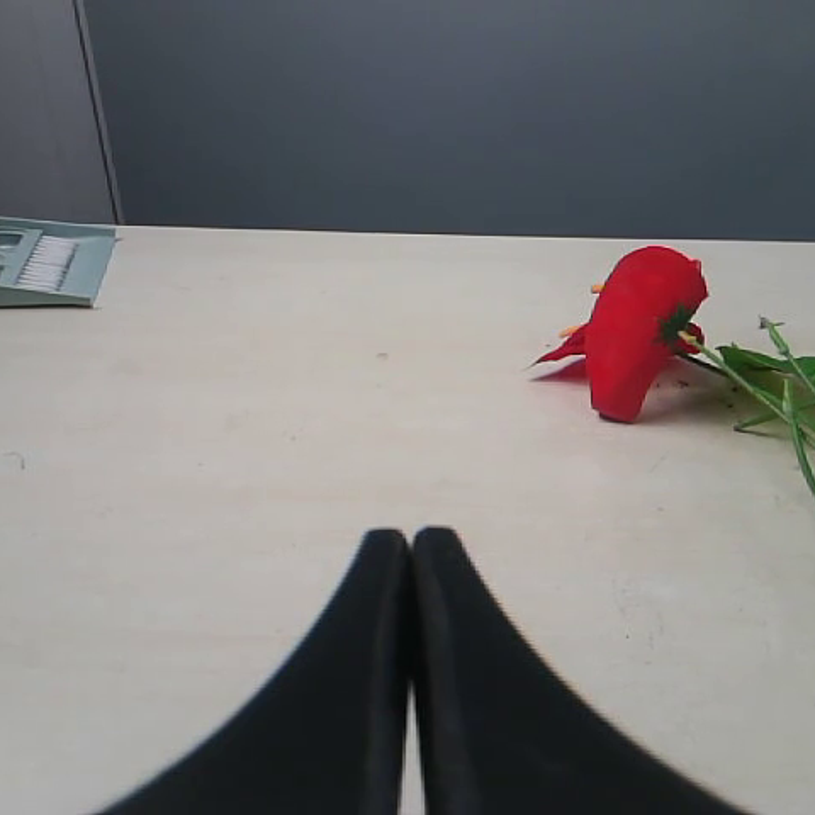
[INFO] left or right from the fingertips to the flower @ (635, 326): Right.
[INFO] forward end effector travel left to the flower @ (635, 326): 12 inches.
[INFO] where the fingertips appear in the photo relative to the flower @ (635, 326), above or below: Below.
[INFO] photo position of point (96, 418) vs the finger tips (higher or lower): Higher.
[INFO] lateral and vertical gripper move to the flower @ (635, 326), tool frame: Right 5 inches, down 2 inches.
